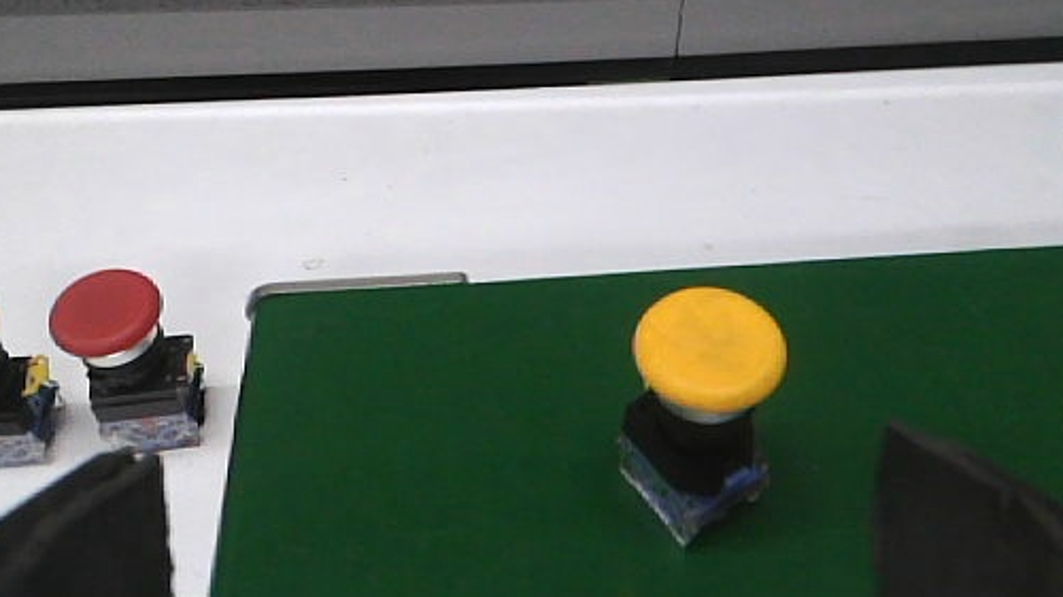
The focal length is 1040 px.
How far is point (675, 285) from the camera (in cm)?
37.2
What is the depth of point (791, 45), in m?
0.544
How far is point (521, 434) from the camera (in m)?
0.336
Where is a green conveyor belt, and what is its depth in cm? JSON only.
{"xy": [439, 542], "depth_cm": 31.3}
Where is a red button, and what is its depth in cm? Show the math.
Location: (103, 315)
Edge pixels: (52, 313), (158, 313)
Size in pixels = 158 - 52 = 106 px
Real size: about 3.7 cm
Distance from the camera = focal length * real size / size in pixels = 1040 * 3.7 / 106 = 36.3 cm
